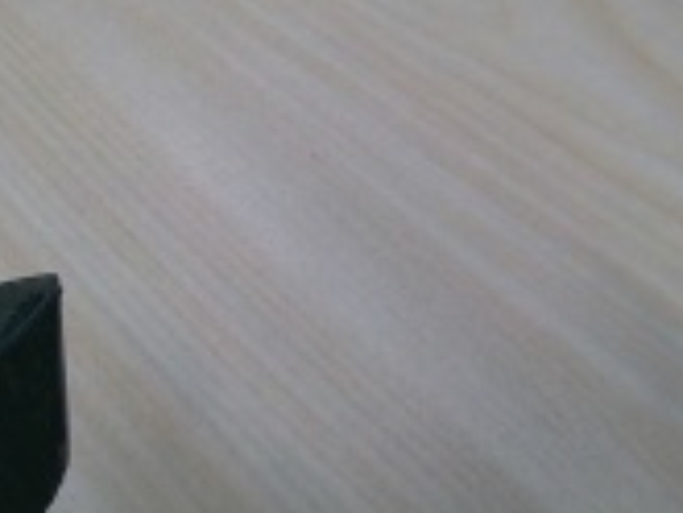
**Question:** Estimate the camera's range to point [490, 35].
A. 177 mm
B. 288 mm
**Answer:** A

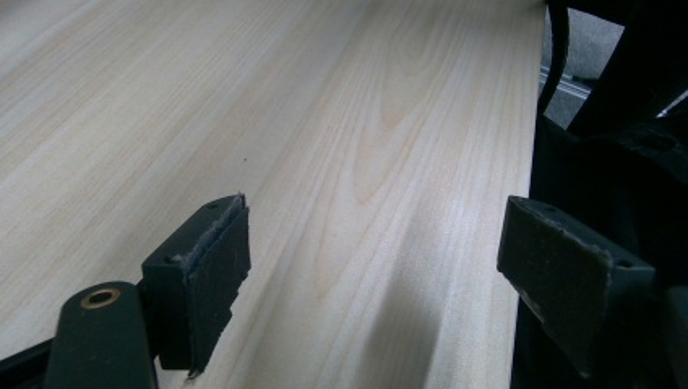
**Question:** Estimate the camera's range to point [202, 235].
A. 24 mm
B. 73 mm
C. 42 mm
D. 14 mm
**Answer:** B

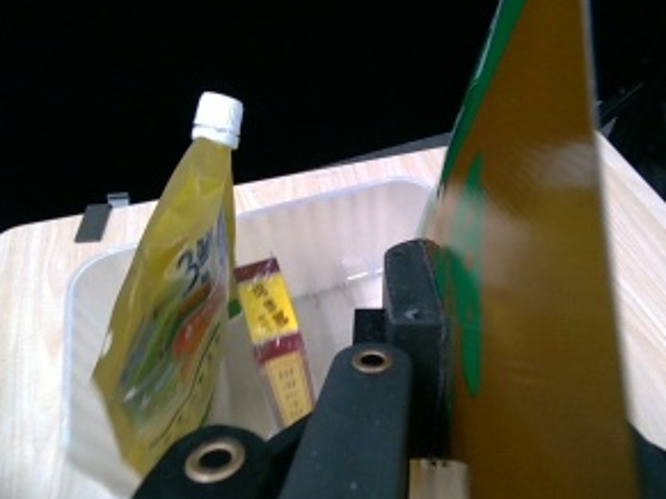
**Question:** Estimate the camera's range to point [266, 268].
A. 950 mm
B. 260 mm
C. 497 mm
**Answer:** B

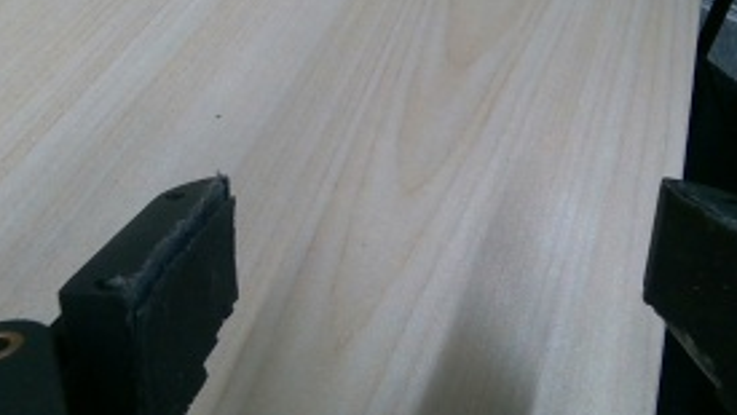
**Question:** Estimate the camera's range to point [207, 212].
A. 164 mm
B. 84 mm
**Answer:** B

